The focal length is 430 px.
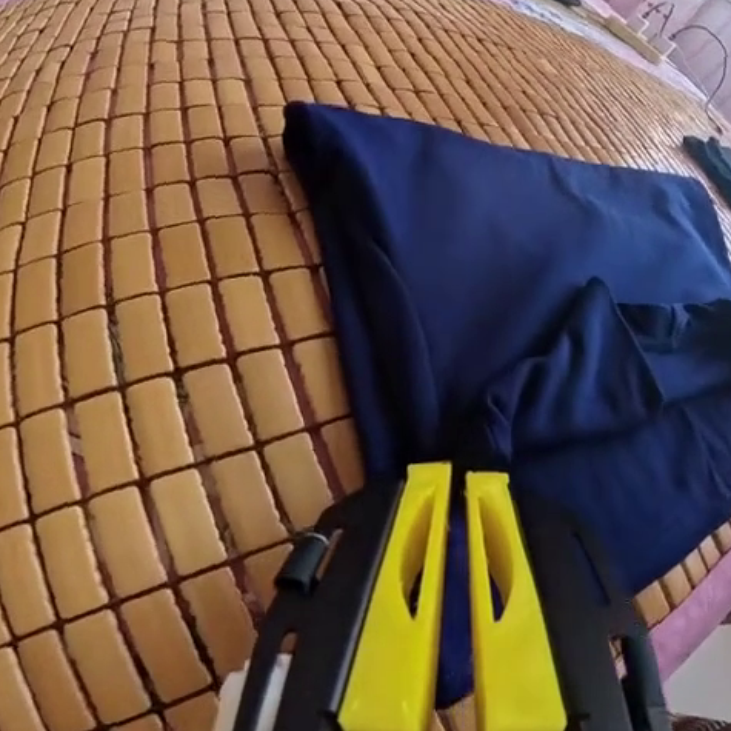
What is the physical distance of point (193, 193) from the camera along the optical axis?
0.238 metres

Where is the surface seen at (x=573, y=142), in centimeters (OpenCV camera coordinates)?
(20.6, -25.4, 41.4)

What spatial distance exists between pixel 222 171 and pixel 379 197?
0.320 ft

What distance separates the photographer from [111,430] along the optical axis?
16.9 centimetres

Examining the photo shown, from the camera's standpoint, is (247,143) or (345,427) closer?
(345,427)

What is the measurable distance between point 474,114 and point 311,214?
22.9cm

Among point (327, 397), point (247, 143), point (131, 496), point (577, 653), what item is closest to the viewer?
point (577, 653)

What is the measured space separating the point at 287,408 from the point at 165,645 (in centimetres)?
10.9

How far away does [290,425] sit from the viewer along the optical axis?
0.190 m

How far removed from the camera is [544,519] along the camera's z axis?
0.089 metres

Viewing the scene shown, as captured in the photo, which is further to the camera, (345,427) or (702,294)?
(702,294)

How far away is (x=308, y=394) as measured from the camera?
0.199 m

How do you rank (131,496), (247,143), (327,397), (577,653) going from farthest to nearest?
(247,143) → (327,397) → (131,496) → (577,653)

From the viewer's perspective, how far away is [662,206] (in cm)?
36.4

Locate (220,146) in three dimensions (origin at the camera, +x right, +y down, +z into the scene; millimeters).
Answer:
(-96, -140, 264)

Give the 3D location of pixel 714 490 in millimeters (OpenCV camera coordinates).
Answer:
(237, 76, 225)

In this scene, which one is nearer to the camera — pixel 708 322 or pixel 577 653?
pixel 577 653

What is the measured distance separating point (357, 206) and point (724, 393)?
30.3 cm

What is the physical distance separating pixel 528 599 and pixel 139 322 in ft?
0.637

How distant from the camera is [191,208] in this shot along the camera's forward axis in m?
0.232

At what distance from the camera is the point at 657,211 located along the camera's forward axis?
361 mm

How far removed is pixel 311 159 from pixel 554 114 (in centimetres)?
33.6

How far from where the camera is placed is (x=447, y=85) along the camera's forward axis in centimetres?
38.6
